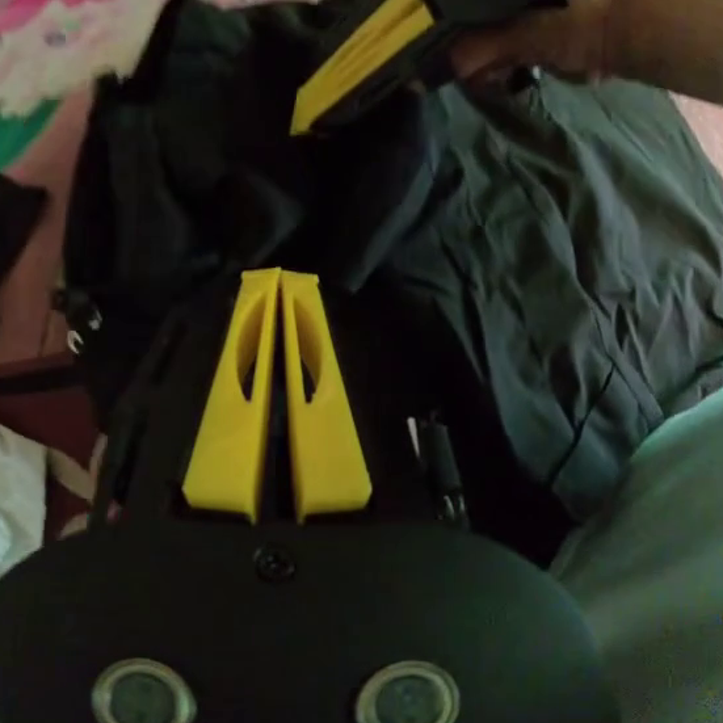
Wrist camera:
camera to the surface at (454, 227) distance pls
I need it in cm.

26.6

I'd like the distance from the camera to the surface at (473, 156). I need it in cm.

28.4

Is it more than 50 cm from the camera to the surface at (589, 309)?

no

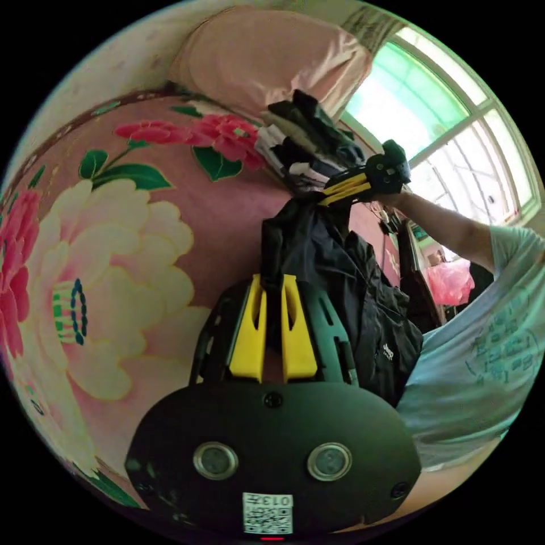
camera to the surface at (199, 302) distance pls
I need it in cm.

24.6

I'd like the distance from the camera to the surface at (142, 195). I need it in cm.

24.9

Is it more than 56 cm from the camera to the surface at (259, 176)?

no

